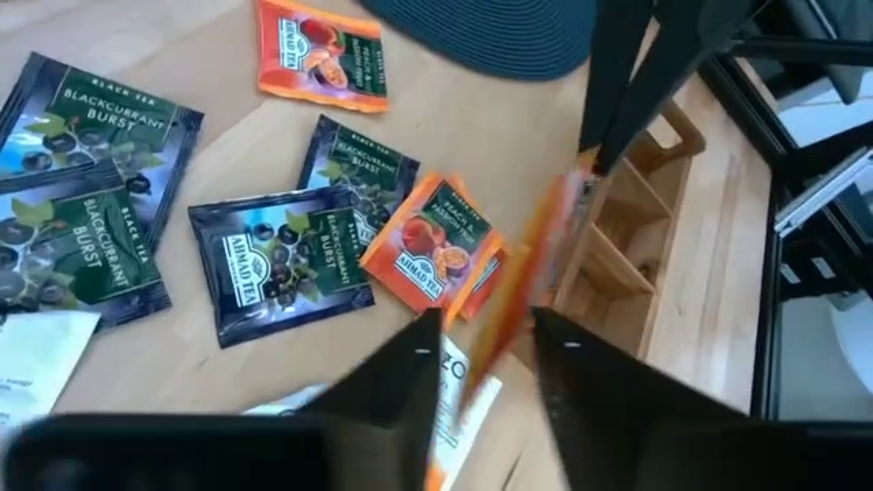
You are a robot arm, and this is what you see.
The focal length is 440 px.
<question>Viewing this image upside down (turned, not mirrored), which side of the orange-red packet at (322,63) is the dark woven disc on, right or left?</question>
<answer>left</answer>
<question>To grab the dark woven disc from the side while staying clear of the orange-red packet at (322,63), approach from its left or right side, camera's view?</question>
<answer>right</answer>
